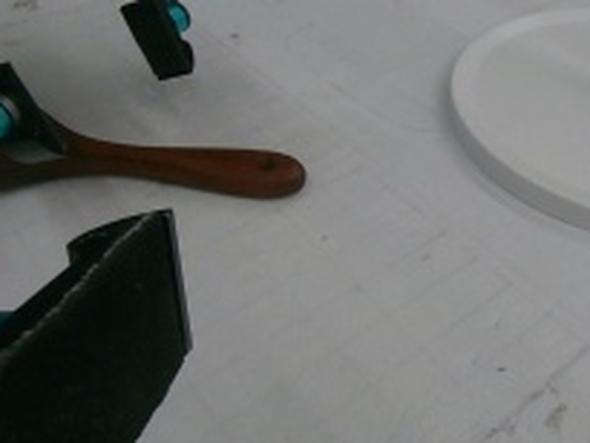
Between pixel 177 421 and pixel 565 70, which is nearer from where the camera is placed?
pixel 177 421

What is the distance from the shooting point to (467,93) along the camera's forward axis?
0.319 meters

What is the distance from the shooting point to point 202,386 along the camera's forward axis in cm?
22.3

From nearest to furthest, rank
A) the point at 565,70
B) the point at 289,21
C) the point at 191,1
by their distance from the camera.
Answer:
the point at 565,70 < the point at 289,21 < the point at 191,1

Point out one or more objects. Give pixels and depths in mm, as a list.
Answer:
- worktop (410, 338): 226 mm

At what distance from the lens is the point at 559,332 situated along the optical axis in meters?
0.219

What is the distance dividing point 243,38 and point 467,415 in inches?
11.24

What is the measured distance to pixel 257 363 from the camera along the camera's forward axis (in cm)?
22.7

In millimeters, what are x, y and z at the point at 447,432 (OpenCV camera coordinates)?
(49, 68, 198)

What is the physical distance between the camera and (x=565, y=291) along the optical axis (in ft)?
0.759

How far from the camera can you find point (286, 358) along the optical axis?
0.227 m

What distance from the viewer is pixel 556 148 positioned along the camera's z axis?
0.280m

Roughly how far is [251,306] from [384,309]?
0.050 m

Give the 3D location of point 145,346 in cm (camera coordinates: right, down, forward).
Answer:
(-1.9, 1.6, 8.8)

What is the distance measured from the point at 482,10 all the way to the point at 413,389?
299 millimetres

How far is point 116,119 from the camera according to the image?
1.143ft

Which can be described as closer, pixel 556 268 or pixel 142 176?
pixel 556 268

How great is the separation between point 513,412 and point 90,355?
163mm
